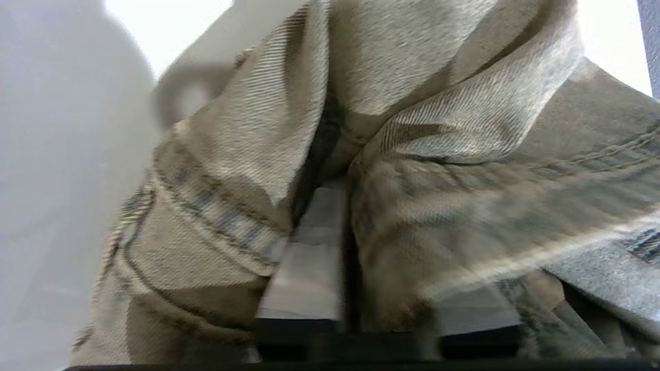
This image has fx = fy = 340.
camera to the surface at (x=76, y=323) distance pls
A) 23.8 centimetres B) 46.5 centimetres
A) 23.8 centimetres
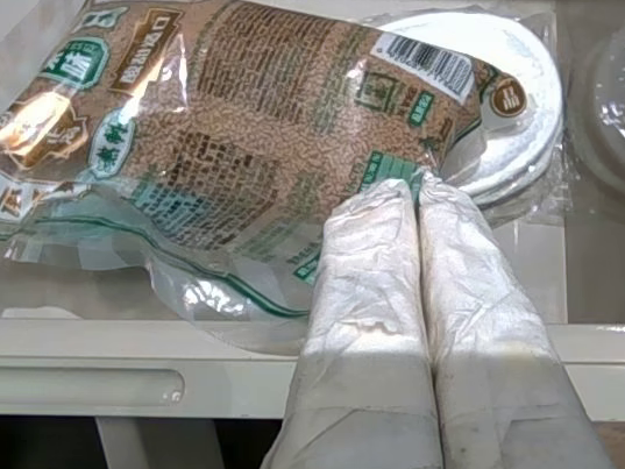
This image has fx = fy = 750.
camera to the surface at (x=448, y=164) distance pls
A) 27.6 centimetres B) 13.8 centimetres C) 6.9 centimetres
A) 27.6 centimetres
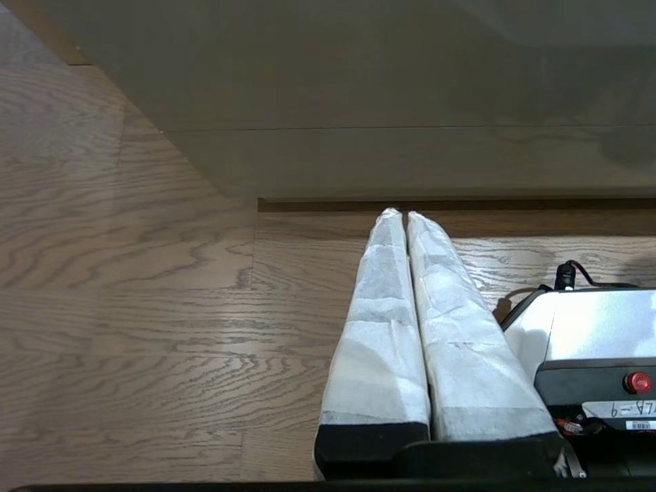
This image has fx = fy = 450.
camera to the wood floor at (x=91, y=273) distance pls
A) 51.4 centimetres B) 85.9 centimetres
B) 85.9 centimetres
